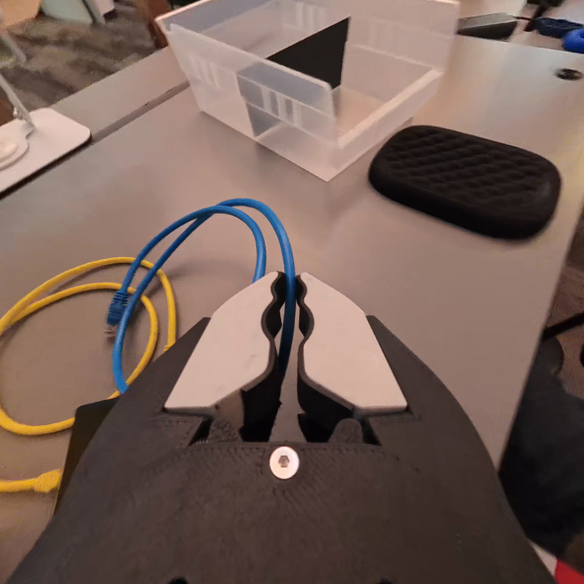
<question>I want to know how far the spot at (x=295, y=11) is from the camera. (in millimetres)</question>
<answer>Approx. 374 mm</answer>
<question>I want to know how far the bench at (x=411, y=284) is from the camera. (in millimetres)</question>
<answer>Approx. 224 mm</answer>
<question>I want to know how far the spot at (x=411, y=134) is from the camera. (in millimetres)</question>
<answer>Approx. 292 mm</answer>
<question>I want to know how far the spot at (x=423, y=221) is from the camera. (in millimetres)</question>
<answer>Approx. 256 mm</answer>
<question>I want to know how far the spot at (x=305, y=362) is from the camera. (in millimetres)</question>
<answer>Approx. 76 mm</answer>
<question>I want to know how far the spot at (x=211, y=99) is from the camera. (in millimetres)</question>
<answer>Approx. 343 mm</answer>
